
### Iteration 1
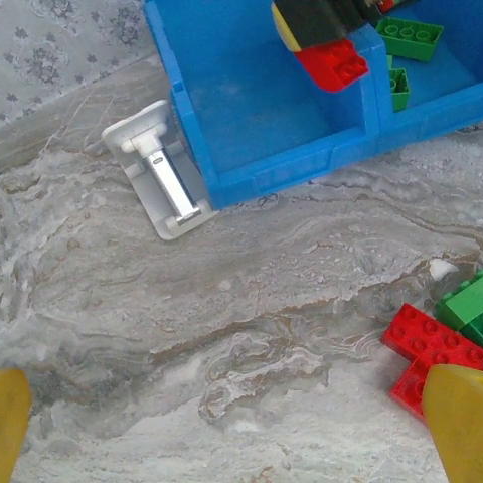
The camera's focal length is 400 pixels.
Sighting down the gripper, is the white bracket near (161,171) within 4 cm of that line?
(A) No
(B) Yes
(A) No
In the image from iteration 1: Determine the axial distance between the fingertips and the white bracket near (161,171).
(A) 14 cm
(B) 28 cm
(B) 28 cm

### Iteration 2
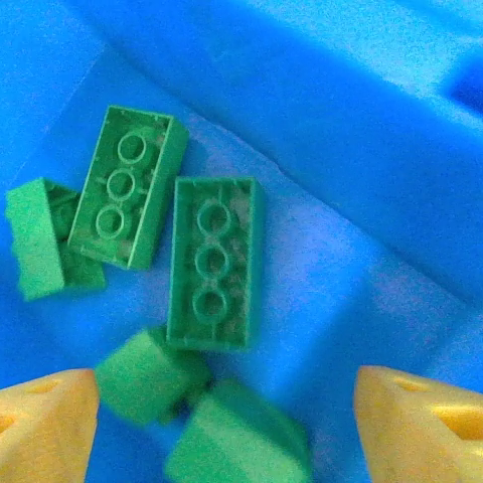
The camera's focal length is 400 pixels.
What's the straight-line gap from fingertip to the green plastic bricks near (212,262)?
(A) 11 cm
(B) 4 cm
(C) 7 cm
(C) 7 cm

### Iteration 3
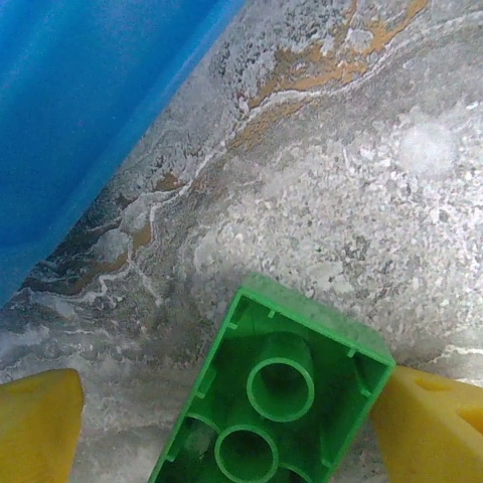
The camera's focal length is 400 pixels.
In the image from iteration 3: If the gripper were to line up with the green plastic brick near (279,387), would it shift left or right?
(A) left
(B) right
(B) right
